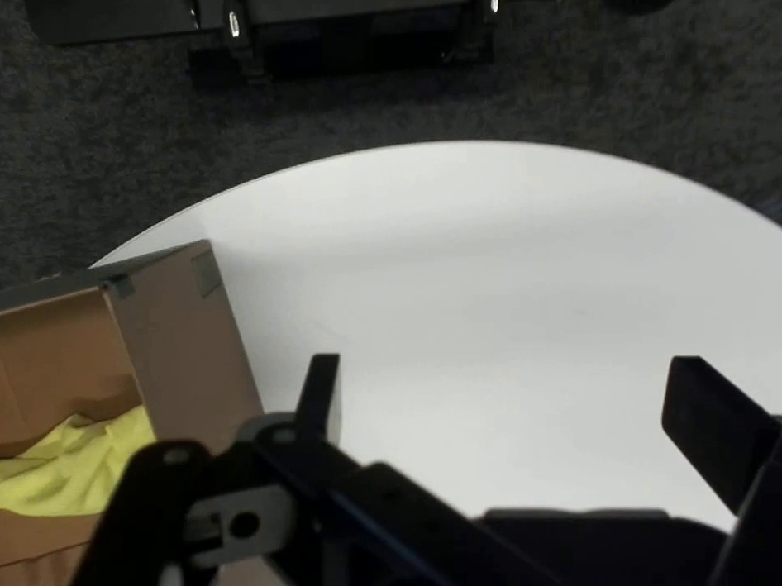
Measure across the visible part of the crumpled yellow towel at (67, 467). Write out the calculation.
Actual size ≈ 9.7 cm
Edge pixels: (49, 430), (90, 515)
Apparent size = √((90 − 49)² + (515 − 430)²) = 94 px
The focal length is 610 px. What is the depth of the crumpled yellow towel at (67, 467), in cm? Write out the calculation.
Depth = focal length × actual size / apparent size = 610 × 9.7 / 94 = 62.9 cm
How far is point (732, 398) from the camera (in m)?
0.132
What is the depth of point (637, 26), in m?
1.367
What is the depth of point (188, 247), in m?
0.558
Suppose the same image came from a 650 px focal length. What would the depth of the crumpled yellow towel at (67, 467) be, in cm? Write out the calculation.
Depth = focal length × actual size / apparent size = 650 × 9.7 / 94 = 67.1 cm
